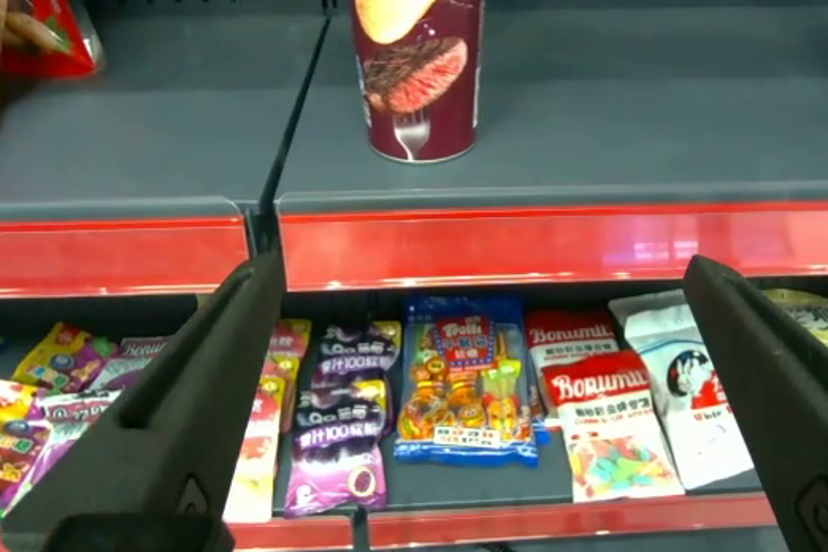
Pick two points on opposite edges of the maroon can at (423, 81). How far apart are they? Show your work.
Physical span ≈ 5.9 cm
Opposite edges: (360, 81), (478, 81)
Span in the image = 478 - 360 = 118 px
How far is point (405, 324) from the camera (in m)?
0.670
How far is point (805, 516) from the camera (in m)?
0.086
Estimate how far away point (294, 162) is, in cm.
28.0
